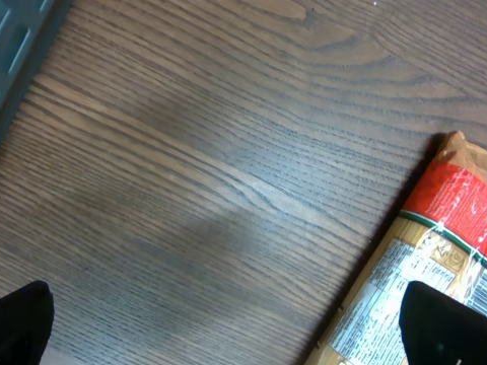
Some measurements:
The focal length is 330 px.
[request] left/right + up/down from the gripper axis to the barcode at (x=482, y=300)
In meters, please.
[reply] Go 0.166 meters right and 0.086 meters down.
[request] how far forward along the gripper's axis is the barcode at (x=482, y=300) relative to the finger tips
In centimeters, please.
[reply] 8.2 centimeters forward.
